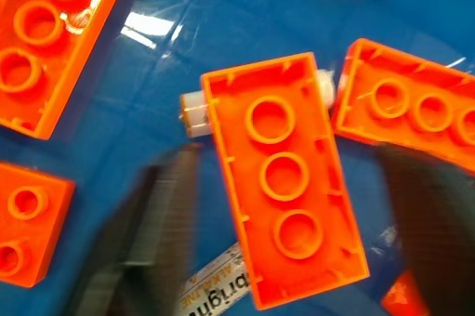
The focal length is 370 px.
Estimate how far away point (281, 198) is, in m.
0.10
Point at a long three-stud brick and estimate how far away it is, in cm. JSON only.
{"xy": [286, 176], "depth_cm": 10.0}
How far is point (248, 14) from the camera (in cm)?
12.6
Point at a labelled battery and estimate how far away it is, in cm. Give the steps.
Location: (210, 301)
Opposite edges: (194, 275), (222, 311)
Apparent span = √((222 − 194)² + (311 − 275)²) = 46 px
True span ≈ 1.3 cm
Distance = focal length × true span ÷ apparent span = 370 × 1.3 ÷ 46 = 10.5 cm
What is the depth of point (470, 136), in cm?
11.8
